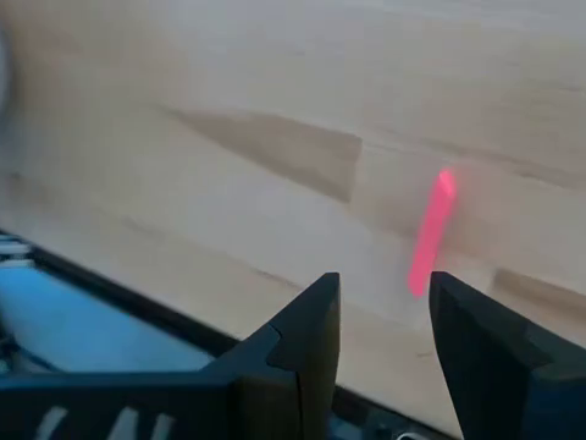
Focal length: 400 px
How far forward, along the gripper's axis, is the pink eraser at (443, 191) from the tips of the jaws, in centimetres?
6.2 centimetres.
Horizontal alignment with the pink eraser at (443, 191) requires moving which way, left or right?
Right.
